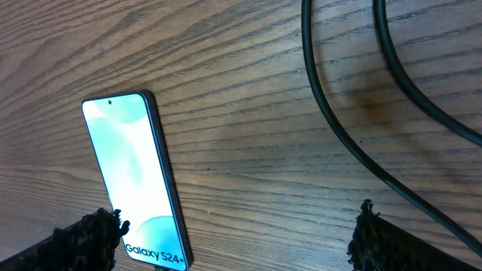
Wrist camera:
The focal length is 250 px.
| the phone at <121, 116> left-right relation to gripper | left |
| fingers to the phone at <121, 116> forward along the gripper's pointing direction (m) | 0.104 |
